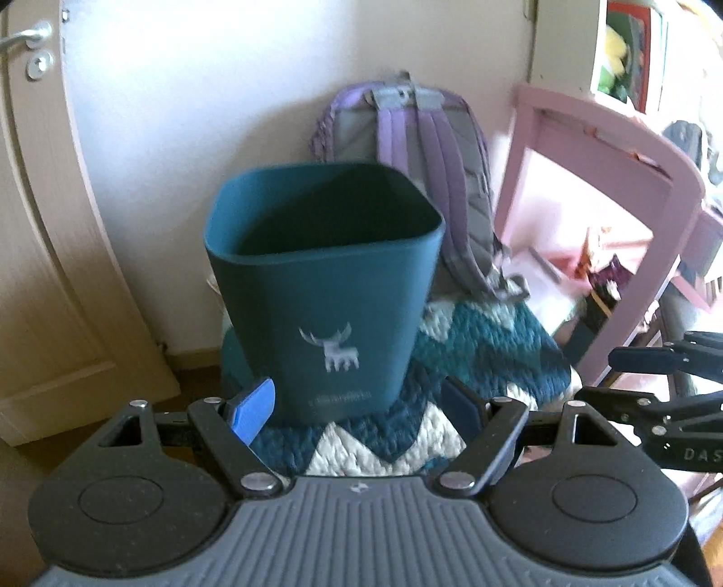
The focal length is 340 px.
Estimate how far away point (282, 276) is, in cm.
25.3
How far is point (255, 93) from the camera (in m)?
0.522
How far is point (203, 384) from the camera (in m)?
0.920
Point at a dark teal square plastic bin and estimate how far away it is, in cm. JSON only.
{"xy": [323, 289], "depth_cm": 27.0}
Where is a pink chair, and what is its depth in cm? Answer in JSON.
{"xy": [601, 149], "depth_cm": 46.9}
